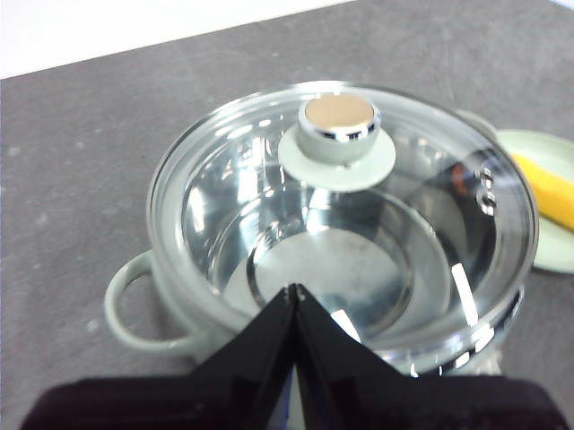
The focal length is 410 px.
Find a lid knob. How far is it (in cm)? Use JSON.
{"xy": [339, 124], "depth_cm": 21.9}
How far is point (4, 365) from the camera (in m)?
0.330
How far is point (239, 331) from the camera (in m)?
0.197
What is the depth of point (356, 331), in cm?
30.2
